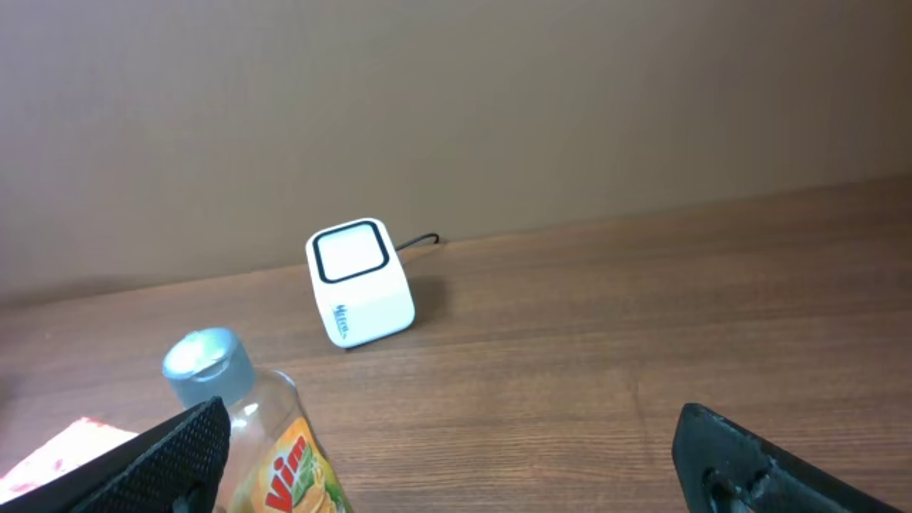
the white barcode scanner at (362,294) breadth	8.7 centimeters.
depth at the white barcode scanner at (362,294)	44.7 centimeters.
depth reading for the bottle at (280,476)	20.7 centimeters.
